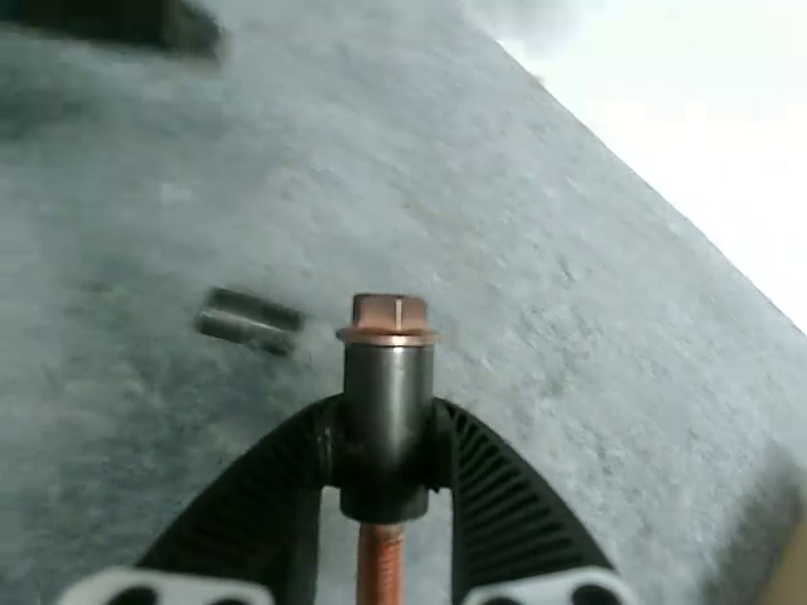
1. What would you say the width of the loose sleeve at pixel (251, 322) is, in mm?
17mm.
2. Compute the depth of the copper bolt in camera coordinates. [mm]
118mm.
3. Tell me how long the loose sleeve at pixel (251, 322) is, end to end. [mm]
33mm.
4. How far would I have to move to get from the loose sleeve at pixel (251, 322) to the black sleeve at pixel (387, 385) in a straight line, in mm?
101mm.
